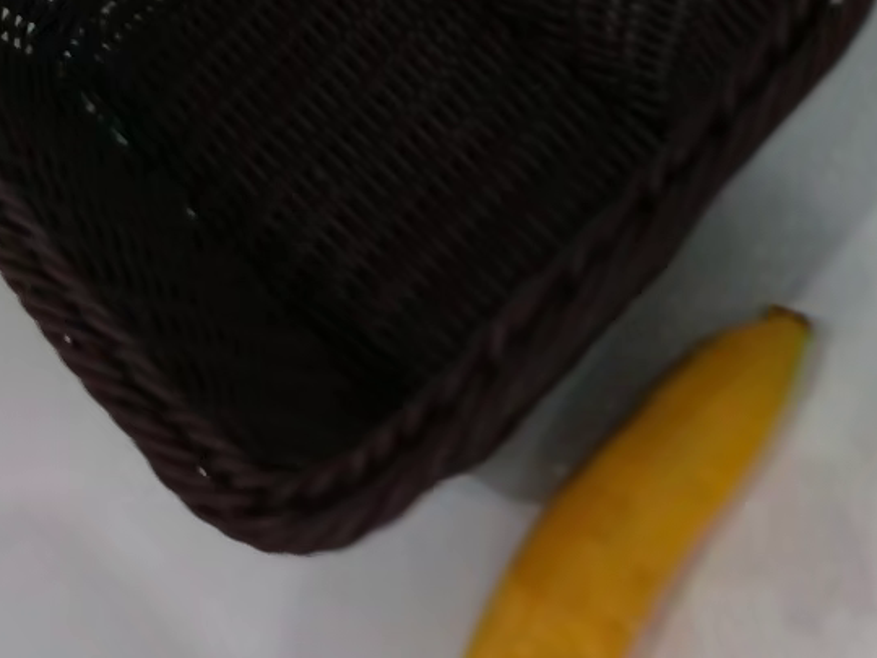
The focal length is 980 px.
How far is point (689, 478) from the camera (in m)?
0.260
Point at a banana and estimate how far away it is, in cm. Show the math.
Location: (648, 502)
Opposite edges: (593, 458), (704, 535)
Size in pixels = sqrt((704 - 593)^2 + (535 - 458)^2) = 135 px
True size ≈ 3.5 cm
Distance = focal length * true size / size in pixels = 980 * 3.5 / 135 = 25.4 cm
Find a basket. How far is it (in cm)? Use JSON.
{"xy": [374, 155], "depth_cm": 33.8}
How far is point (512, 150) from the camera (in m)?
0.326
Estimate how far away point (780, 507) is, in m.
0.288
